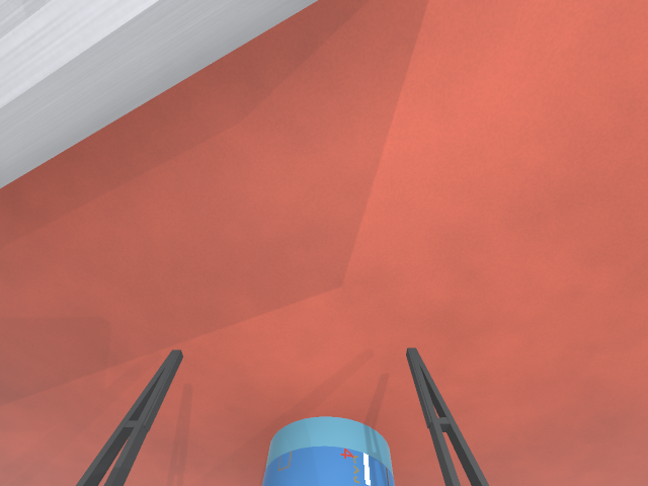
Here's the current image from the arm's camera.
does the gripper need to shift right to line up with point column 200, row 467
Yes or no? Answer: no
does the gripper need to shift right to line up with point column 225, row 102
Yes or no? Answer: no
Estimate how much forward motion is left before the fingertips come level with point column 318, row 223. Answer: Around 1.8 centimeters to go.
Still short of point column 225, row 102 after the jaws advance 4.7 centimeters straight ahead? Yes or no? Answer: no
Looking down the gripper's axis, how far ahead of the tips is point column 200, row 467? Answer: It's 1.3 centimeters.
